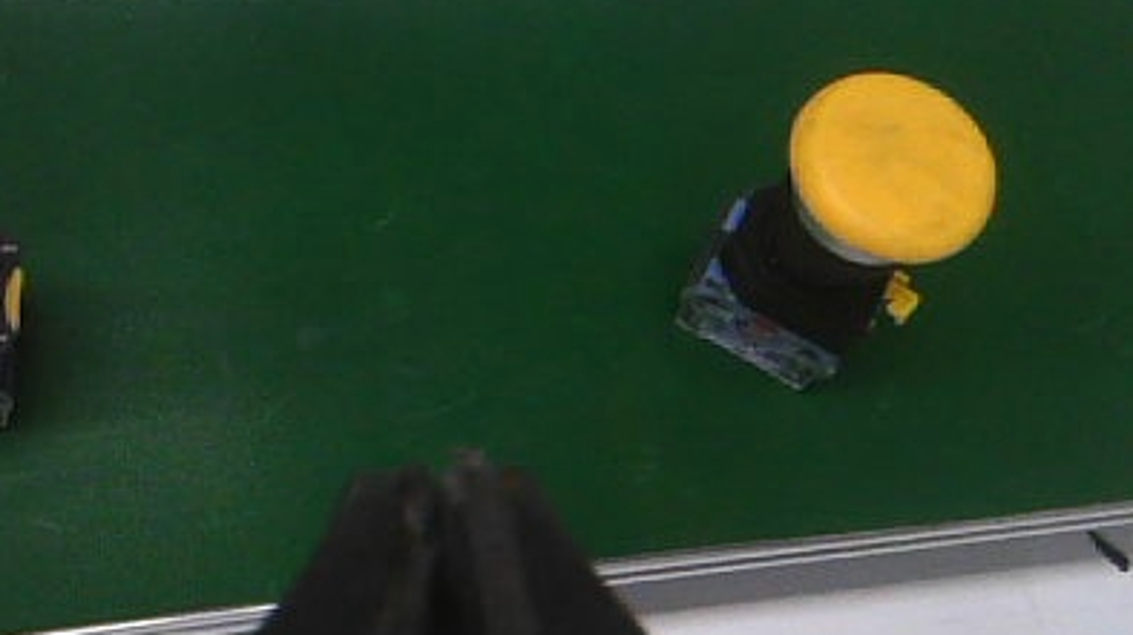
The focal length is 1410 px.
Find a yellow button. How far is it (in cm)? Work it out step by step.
Pixel: (890, 162)
Endpoints: (792, 168), (993, 168)
Apparent size = 993 - 792 = 201 px
True size: about 3.6 cm
Distance from the camera = focal length * true size / apparent size = 1410 * 3.6 / 201 = 25.3 cm
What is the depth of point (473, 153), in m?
0.331
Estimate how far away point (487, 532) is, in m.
0.098
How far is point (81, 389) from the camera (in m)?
0.296
